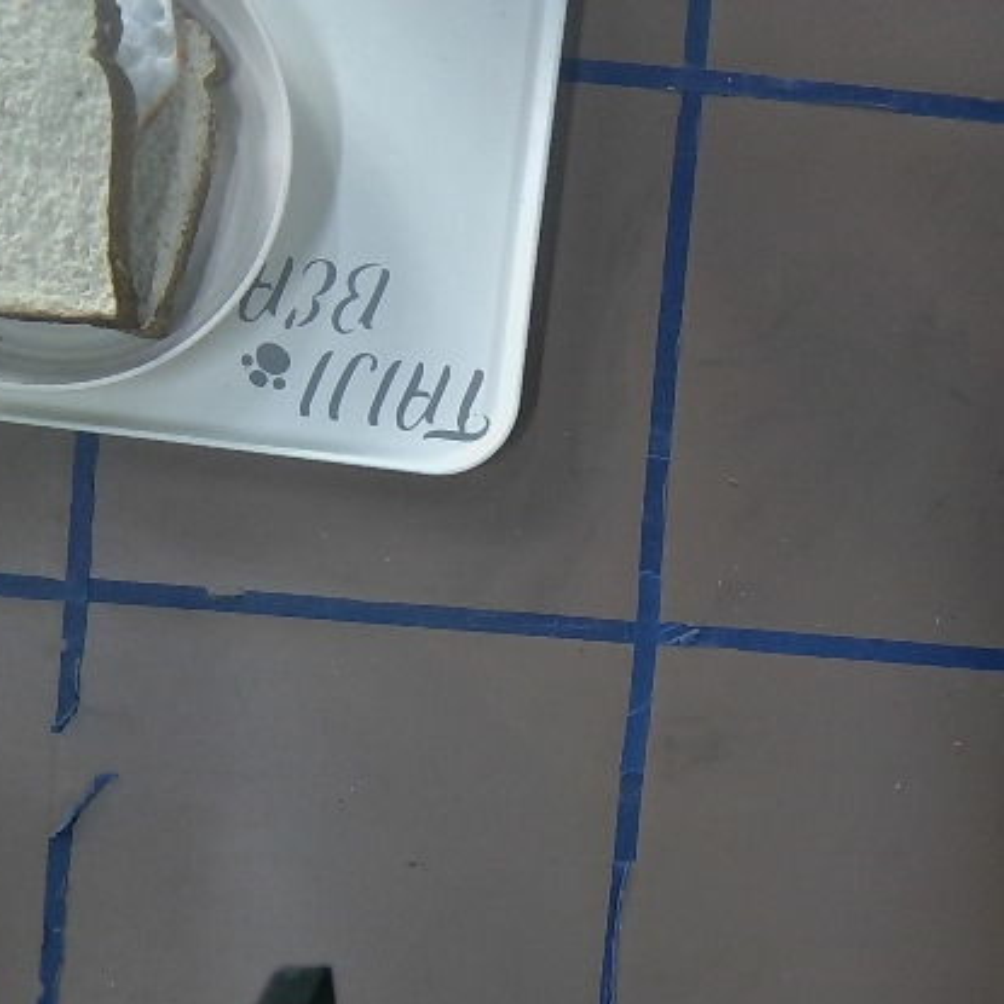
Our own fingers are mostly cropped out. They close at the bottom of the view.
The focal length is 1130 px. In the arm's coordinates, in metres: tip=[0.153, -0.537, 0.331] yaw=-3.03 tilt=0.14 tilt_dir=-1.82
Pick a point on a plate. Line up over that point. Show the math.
Plate: pixel (42, 356)
Going straight down, the gripper lands at: (584, 726)
Offset right in the image ≈ -0.224 m
Offset up in the image ≈ 0.164 m
Image right, in the arm's axes = (cos(yaw), sin(yaw)) = (cos(-3.03), sin(-3.03)) = (-0.994, -0.111)
Image up, in the arm's axes = (-sin(yaw), cos(yaw)) = (0.111, -0.994)
Move = offset right · image right + offset up · image up = -0.224 · (-0.994, -0.111) + 0.164 · (0.111, -0.994) = (0.241, -0.138) m
Goal = tip + move = (0.153, -0.537) + (0.241, -0.138) = (0.394, -0.675) m
Distance to move = √(0.241² + (-0.138)²) = 0.278 m
Already lined up (within 0.02 m)? 0.278 ≥ 0.02, so no
